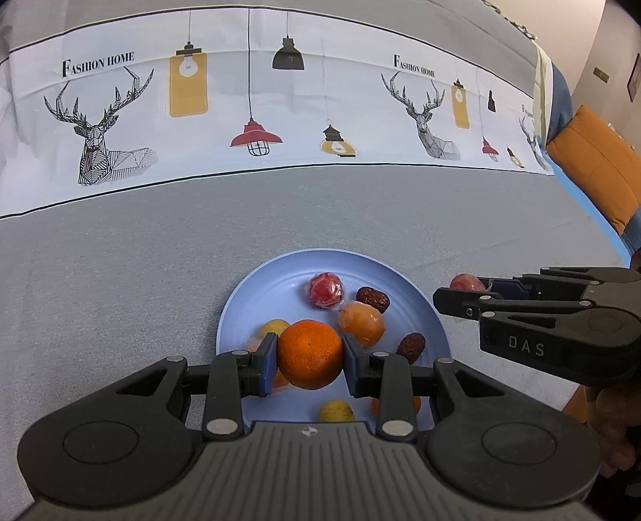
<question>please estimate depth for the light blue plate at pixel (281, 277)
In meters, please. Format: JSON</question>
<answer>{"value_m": 0.272}</answer>
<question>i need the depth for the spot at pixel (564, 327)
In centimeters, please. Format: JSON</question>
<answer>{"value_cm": 9.1}</answer>
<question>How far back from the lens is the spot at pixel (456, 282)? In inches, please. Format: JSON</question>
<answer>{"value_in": 7.8}</answer>
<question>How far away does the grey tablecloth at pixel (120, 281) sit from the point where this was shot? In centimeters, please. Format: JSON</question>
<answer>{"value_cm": 24.5}</answer>
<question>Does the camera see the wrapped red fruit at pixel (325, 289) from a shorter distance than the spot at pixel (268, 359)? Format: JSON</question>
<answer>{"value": false}</answer>
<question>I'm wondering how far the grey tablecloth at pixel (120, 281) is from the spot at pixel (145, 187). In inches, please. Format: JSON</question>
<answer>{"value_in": 5.8}</answer>
